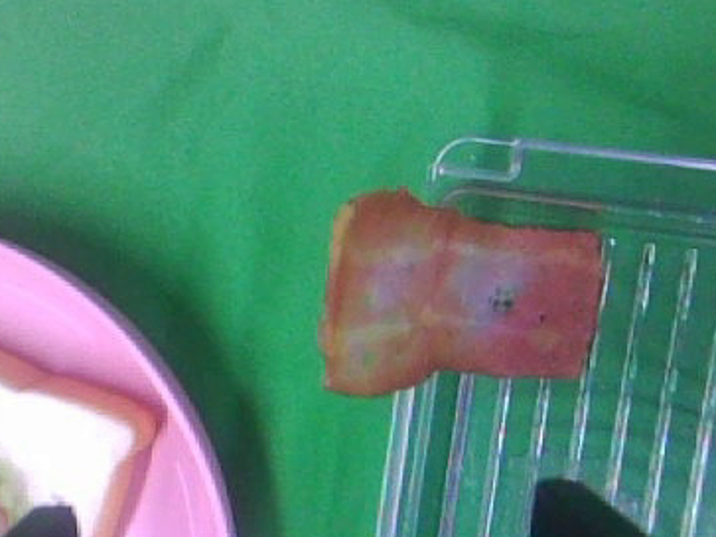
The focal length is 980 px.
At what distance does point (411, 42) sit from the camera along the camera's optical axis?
29.0 centimetres

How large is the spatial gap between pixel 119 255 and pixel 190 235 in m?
0.02

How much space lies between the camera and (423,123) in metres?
0.29

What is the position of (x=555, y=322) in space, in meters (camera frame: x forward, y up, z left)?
(0.280, -0.015, -0.055)

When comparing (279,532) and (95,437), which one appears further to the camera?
(279,532)

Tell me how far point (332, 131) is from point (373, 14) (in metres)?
0.04

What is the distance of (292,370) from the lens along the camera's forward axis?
29.6 centimetres

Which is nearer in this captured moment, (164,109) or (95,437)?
(95,437)

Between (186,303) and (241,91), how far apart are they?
0.216ft

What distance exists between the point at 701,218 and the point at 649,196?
0.01m

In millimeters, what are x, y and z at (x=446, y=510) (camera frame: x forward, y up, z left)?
(292, -72, -26)

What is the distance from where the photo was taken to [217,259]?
0.30 meters

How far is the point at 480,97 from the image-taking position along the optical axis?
28.8cm

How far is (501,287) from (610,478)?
6.3 centimetres

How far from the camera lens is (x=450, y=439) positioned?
11.44 inches

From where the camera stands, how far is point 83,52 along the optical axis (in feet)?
0.99

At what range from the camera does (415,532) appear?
293 mm

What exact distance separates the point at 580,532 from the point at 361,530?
0.20 m

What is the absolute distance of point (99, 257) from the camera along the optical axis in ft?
0.99

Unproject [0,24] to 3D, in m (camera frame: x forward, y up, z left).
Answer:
(0.303, 0.076, 0.111)
